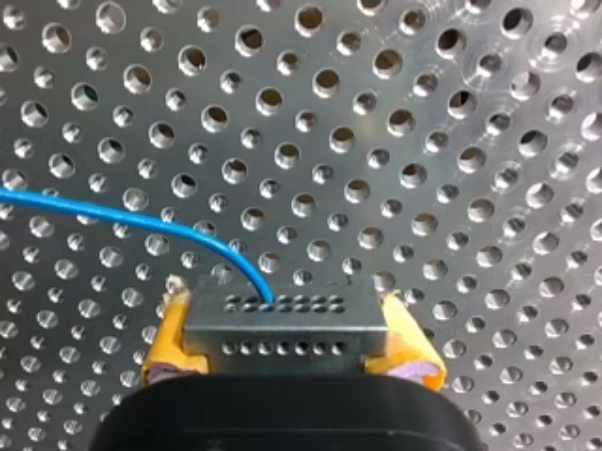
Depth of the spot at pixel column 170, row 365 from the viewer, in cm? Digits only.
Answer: 11.1
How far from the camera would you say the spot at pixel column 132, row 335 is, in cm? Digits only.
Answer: 23.9
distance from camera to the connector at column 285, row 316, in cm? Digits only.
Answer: 11.6
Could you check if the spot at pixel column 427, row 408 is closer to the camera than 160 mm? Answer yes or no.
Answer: Yes.
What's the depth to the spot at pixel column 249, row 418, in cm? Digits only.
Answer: 7.8
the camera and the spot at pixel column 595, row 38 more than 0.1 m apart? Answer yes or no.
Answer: Yes.
